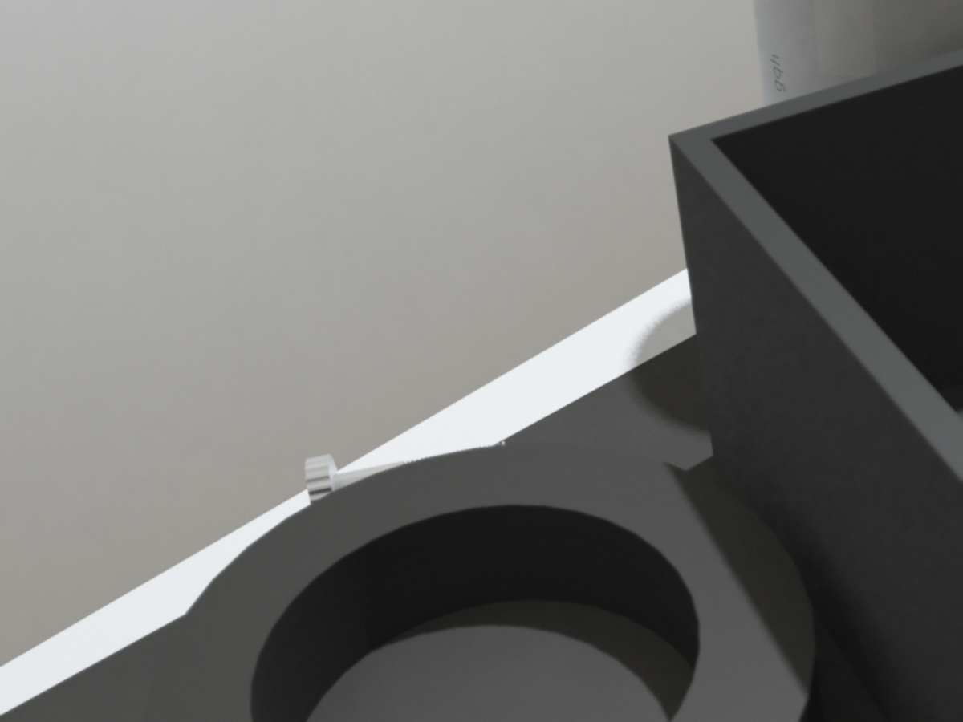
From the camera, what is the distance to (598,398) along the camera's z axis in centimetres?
37.7

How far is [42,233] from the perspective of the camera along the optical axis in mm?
701

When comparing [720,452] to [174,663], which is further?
[720,452]

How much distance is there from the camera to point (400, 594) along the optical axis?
322 mm

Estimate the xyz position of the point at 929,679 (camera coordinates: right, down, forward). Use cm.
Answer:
(6.8, 4.8, 25.7)

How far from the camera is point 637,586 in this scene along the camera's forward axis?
0.31 metres

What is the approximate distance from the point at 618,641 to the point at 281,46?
1.552 ft

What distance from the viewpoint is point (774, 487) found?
0.31m

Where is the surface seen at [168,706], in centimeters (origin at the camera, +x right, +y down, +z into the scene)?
(-5.3, 5.8, 28.7)

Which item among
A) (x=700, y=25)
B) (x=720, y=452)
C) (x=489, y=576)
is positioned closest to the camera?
(x=489, y=576)

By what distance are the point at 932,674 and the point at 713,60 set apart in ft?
2.19

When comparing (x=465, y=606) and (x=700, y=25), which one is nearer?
(x=465, y=606)

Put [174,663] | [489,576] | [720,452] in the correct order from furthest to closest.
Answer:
[720,452] > [489,576] > [174,663]

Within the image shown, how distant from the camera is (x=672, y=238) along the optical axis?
91.9cm

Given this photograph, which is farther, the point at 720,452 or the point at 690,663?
the point at 720,452

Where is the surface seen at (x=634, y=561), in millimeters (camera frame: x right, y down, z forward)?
(27, 36, 306)

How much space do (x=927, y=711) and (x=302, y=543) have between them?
0.12m

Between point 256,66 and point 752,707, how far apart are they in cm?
52.0

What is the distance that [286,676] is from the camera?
0.30 metres

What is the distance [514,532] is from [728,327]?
5.5 cm

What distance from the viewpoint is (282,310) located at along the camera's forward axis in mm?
785

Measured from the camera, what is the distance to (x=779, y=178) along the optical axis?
315 mm

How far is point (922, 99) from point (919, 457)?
4.13 inches
